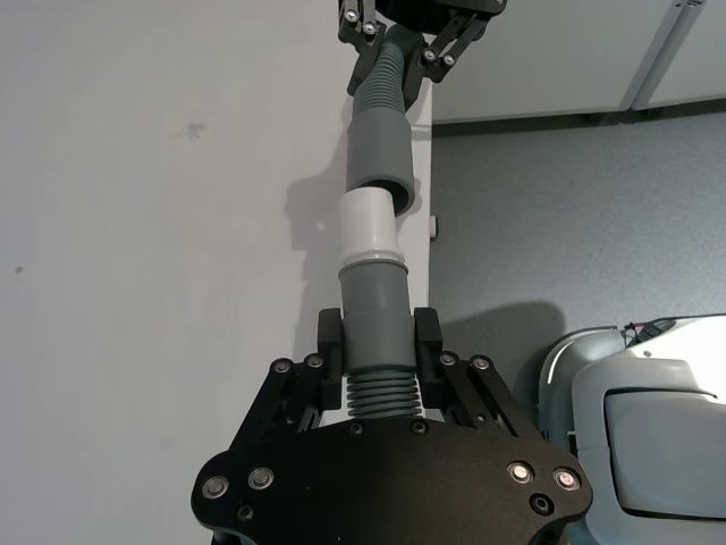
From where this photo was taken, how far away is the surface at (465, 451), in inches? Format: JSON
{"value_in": 4.4}

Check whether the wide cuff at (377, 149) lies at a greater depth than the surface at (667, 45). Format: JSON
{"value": false}

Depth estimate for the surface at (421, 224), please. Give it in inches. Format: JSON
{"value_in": 11.3}

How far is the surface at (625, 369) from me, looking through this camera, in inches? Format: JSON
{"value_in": 26.1}

